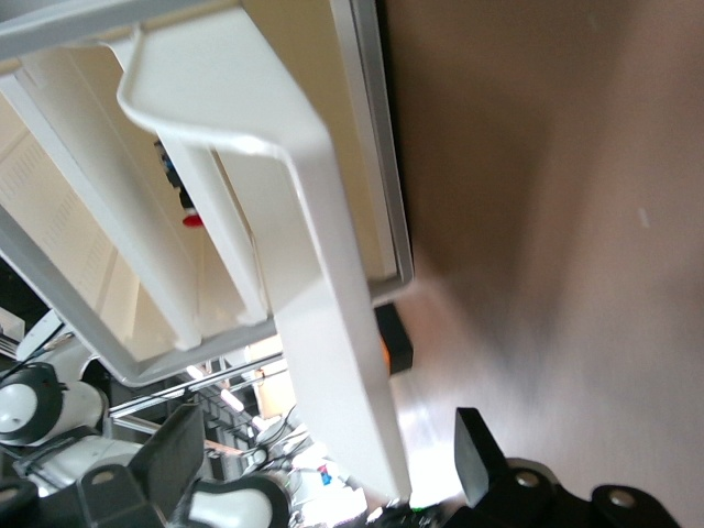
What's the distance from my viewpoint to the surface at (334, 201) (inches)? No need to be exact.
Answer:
6 in
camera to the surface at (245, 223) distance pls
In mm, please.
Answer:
367 mm
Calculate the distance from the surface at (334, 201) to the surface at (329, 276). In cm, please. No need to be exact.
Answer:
3 cm
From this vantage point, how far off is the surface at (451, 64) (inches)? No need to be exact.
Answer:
8 in
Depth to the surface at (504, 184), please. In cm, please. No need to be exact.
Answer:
20 cm
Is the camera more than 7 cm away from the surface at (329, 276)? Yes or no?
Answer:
Yes
